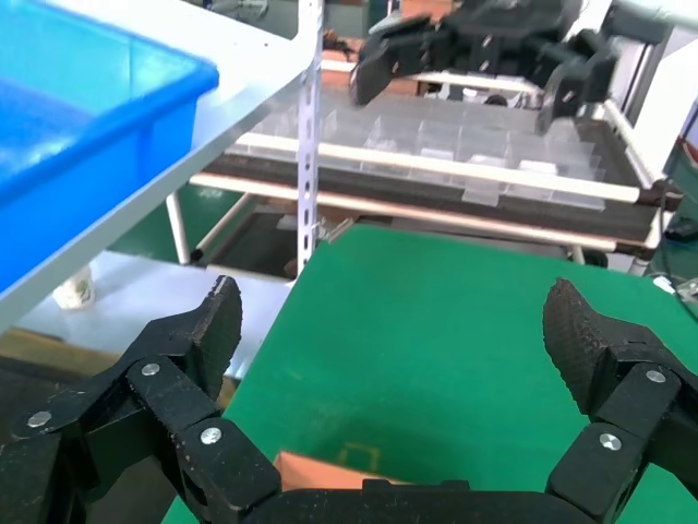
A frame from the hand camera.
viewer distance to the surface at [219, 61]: 0.566 m
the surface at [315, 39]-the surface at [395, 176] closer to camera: the surface at [315, 39]
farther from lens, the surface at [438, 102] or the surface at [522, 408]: the surface at [438, 102]
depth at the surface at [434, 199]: 0.972 m
